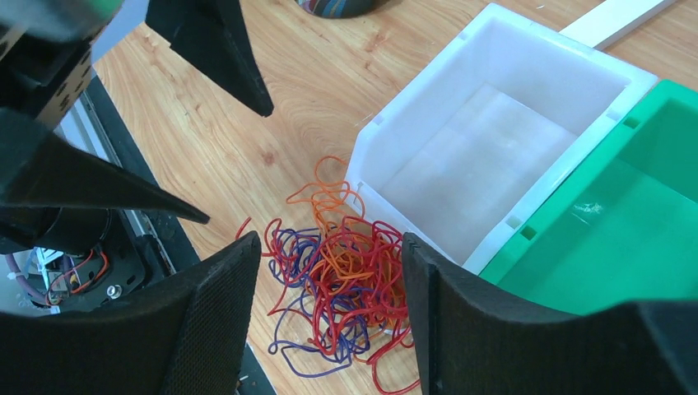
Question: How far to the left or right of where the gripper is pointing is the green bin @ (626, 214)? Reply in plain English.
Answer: With respect to the gripper tips, the lateral displacement of the green bin @ (626, 214) is 8.3 inches right.

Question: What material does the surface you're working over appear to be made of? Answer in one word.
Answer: Wood

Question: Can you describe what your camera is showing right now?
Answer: Black gripper fingers are near a tangled pile of red, orange and blue-purple strands on a wooden tabletop, next to a white bin and a green bin.

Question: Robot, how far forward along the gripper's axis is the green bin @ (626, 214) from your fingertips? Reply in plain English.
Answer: The green bin @ (626, 214) lies ahead of the gripper tips, along the gripper axis, by 2.9 inches.

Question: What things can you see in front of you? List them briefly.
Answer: Tangled cords, two bins, a table, gripper fingers

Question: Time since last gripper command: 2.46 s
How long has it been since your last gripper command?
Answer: It has been 2.46 s since my last gripper command.

